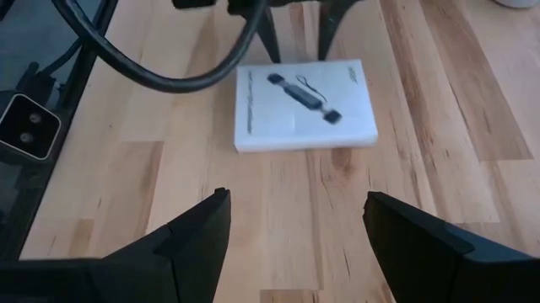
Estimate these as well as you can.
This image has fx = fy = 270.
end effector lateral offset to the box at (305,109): right: 0.015 metres
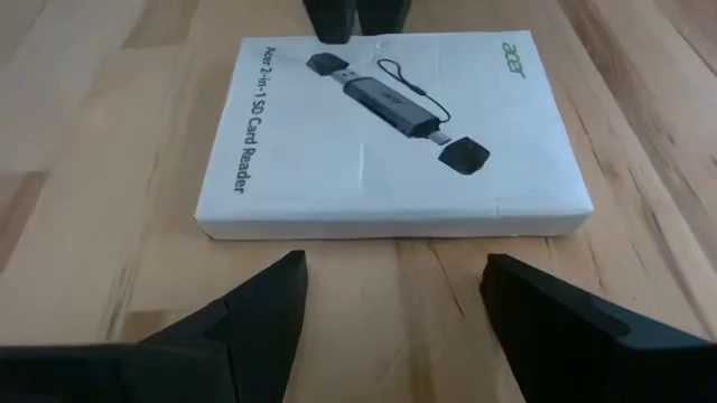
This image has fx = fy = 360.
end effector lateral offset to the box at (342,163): left: 0.017 metres
